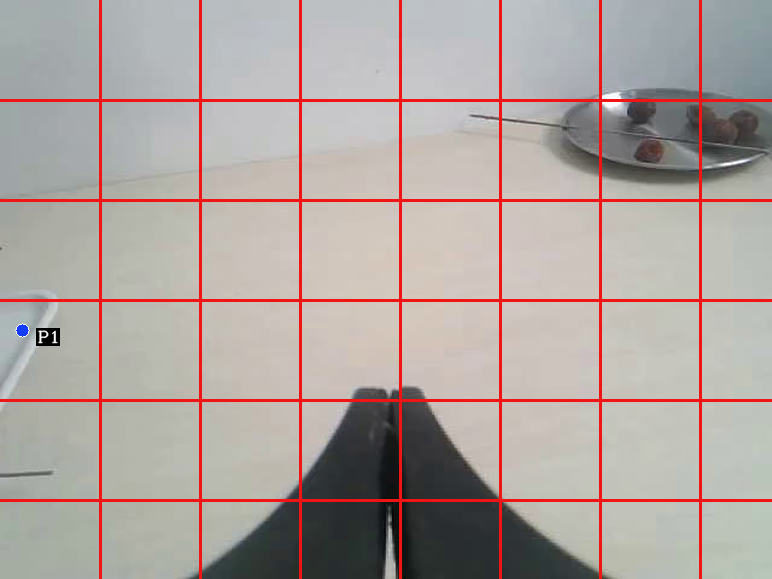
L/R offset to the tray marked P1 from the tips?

Left: 251 mm.

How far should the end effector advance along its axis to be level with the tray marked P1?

280 mm.

